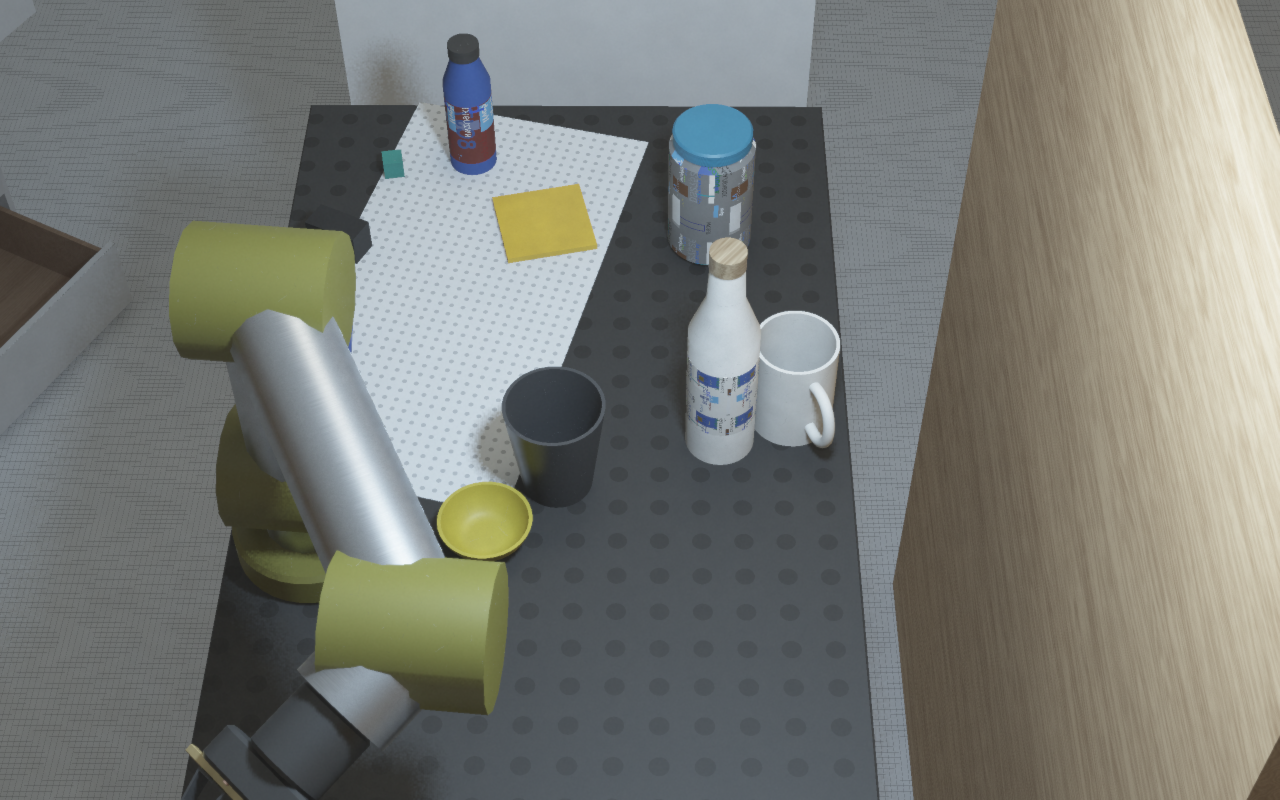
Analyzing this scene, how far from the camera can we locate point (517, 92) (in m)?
2.200

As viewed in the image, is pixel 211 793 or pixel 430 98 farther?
pixel 430 98

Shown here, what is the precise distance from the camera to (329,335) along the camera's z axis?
128.3cm

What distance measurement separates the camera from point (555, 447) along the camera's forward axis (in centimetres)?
148.2

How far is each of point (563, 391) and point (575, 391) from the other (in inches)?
0.44

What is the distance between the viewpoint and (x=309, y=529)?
4.059 ft

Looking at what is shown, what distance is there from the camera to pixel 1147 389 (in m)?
1.251

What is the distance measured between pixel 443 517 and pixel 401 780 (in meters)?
0.232

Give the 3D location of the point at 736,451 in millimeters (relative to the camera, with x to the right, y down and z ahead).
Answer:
(83, 44, 1585)

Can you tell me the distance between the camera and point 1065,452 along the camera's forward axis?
4.918 feet

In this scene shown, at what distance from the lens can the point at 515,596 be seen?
4.942 ft

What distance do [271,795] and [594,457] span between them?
46.3cm

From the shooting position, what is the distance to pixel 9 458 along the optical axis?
8.921 feet

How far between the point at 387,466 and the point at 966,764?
954 mm

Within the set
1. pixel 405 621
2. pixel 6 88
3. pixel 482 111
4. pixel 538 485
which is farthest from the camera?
pixel 6 88

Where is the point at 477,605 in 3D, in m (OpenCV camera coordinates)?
(-0.103, 0.130, 1.170)

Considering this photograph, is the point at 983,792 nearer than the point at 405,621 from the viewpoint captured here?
No
